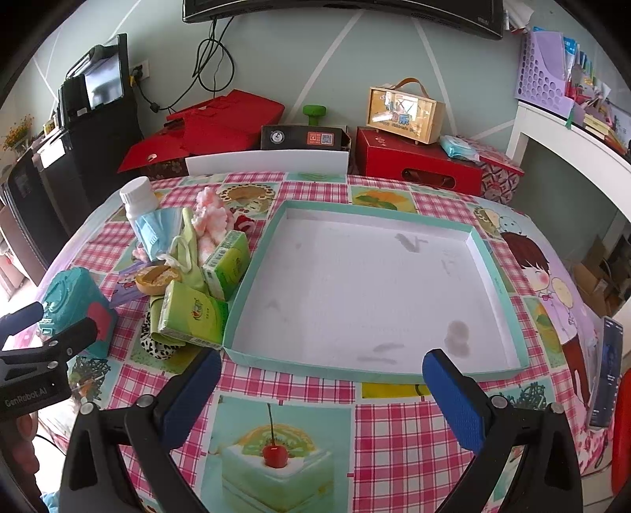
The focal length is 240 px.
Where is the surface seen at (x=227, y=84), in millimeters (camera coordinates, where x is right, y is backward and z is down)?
(-306, -571, -643)

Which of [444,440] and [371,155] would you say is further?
[371,155]

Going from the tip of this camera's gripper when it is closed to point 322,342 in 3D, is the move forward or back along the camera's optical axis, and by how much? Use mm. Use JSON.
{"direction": "forward", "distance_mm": 88}

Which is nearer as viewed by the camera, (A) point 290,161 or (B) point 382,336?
(B) point 382,336

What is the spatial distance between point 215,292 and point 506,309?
329 mm

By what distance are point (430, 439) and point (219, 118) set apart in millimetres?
692

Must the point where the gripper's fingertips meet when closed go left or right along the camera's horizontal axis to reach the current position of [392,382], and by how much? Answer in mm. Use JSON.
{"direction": "right", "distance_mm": 61}

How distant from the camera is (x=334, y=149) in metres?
0.483

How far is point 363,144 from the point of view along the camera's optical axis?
55.1cm

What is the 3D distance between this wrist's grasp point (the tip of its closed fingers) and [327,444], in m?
0.096

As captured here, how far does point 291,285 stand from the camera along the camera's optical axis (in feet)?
0.857

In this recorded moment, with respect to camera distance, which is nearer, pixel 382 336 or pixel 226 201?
pixel 382 336

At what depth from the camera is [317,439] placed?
15.9cm

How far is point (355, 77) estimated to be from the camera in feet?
1.824

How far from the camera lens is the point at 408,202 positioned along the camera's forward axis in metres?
0.395

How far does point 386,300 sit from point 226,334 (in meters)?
0.163

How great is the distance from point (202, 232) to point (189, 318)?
0.405ft

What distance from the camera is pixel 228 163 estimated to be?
497mm

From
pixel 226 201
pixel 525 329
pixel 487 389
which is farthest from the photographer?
pixel 226 201

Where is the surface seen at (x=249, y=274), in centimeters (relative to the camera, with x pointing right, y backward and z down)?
(-7.1, -23.7, -0.4)

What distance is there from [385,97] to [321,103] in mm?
221

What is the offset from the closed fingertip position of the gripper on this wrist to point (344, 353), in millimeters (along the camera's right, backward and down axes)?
(21, -80, 31)

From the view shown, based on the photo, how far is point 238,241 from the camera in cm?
24.6

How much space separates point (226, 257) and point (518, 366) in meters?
0.323

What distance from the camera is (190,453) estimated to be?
0.139 metres

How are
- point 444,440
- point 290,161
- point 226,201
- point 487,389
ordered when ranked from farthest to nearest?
1. point 290,161
2. point 226,201
3. point 487,389
4. point 444,440

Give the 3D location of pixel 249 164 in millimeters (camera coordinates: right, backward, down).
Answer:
(-162, -497, -261)
